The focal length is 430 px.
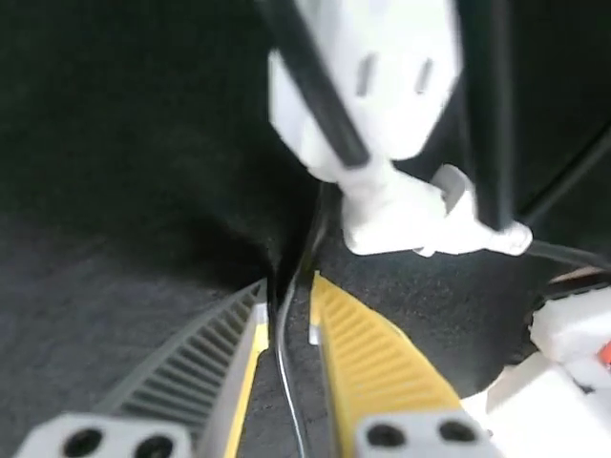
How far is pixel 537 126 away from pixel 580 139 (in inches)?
0.87

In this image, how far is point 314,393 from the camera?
0.571ft

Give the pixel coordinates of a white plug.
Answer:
(411, 215)

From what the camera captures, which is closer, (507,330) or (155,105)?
(155,105)

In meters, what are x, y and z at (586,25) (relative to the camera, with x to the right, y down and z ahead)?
(0.072, -0.049, 0.106)

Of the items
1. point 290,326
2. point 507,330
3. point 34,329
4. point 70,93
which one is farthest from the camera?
point 507,330

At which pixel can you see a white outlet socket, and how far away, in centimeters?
(368, 86), 7.0 centimeters

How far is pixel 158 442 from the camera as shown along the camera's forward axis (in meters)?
0.07

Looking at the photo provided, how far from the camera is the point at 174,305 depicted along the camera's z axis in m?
0.12

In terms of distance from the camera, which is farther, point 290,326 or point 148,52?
point 290,326

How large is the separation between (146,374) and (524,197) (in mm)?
124

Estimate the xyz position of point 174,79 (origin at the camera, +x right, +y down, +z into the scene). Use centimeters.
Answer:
(-2.2, -2.7, 8.1)

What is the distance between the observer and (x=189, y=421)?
79mm

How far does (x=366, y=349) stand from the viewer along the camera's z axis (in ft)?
0.32

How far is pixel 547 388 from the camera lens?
21.0cm

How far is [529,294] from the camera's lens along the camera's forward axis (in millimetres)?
188

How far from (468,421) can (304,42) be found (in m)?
0.07

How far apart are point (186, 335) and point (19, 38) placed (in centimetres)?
6.6

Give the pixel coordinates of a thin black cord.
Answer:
(284, 355)

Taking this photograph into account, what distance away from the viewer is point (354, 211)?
0.10 metres
